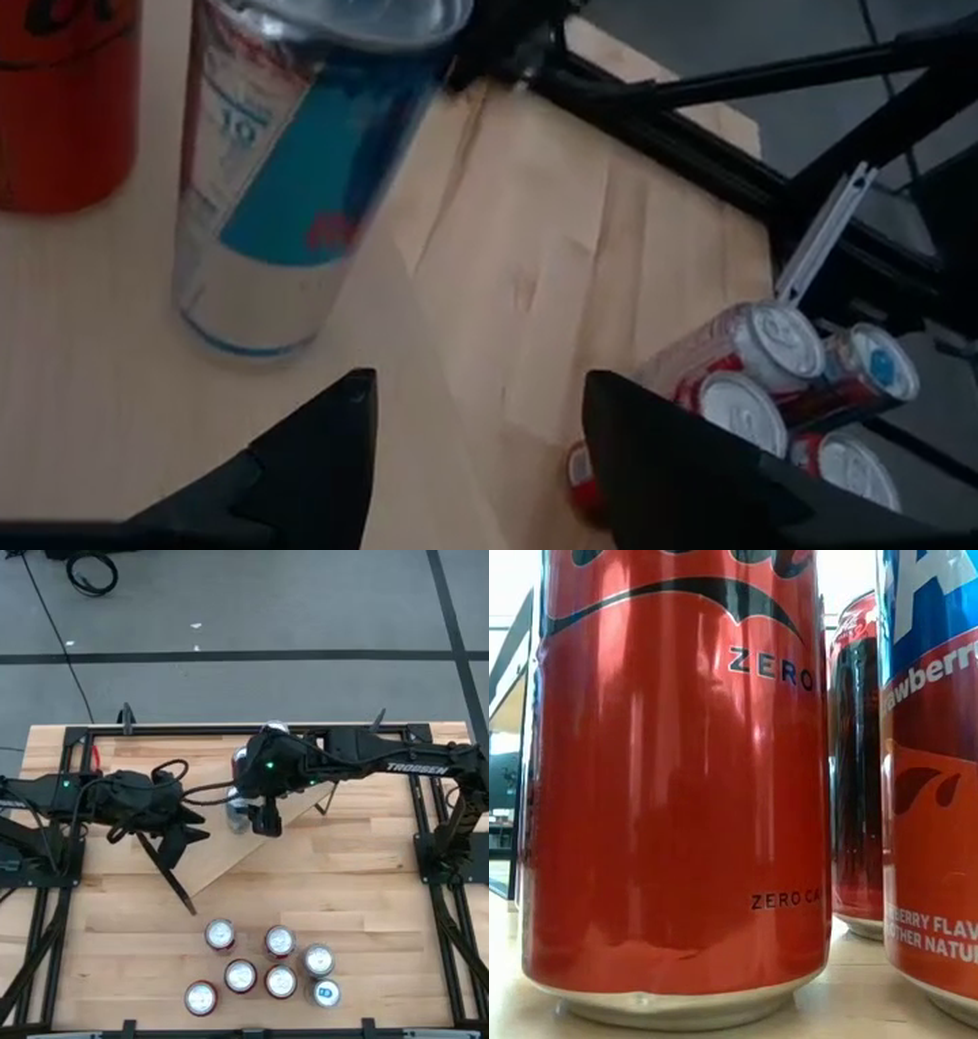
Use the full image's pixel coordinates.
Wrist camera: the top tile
Q: Lateral shift needed to align the end effector with the red can at (4,64)?
A. left: 114 millimeters
B. right: 114 millimeters
A: A
Q: How far does the hand have to reach forward to get level with the red can at (4,64)?
A. 43 millimeters
B. 28 millimeters
C. 66 millimeters
A: C
Q: how about the red can at (4,64), up or down from the gripper's centerline in the gripper cam?
A. down
B. up
A: B
